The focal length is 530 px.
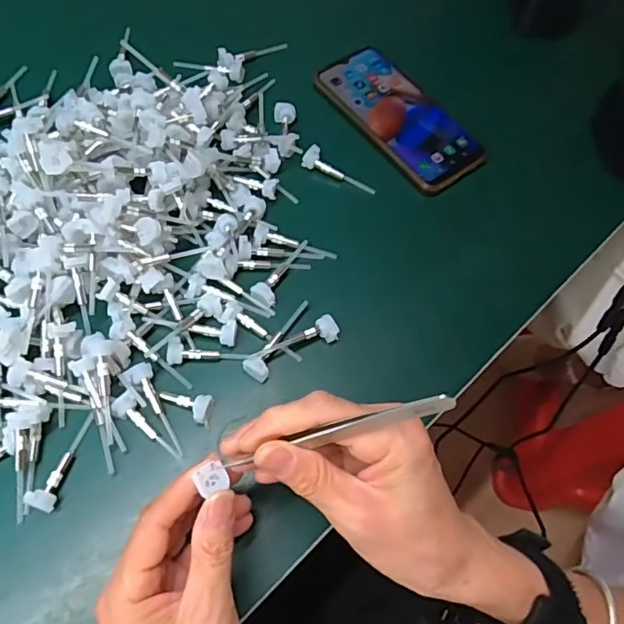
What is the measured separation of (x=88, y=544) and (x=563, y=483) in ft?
2.92

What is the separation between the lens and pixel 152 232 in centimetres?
36.4

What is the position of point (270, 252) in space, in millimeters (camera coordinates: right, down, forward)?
(-32, -46, 408)

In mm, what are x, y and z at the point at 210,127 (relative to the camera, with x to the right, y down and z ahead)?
(-83, -150, 430)

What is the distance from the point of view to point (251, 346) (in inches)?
15.05

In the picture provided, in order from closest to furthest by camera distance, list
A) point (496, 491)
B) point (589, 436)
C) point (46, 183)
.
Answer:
1. point (46, 183)
2. point (589, 436)
3. point (496, 491)

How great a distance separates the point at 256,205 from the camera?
41.6 centimetres

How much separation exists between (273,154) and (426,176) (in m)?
0.13

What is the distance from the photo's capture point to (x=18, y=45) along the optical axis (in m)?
0.52

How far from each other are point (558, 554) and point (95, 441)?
89.7cm

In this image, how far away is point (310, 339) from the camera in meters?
0.38

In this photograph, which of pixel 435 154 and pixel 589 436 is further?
pixel 589 436

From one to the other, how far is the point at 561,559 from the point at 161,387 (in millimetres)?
872

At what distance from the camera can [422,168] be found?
44.6cm

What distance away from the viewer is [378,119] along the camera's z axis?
0.46m

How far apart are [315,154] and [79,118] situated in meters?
0.18

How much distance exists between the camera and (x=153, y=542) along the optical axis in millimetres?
261

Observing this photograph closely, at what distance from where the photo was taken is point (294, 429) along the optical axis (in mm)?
243

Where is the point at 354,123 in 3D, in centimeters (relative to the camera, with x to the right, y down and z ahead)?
(3.7, -16.6, 46.4)

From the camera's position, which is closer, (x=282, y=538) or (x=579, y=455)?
(x=282, y=538)

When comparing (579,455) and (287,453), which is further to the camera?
(579,455)

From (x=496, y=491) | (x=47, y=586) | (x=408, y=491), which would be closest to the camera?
(x=408, y=491)

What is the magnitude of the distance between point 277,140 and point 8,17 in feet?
1.01
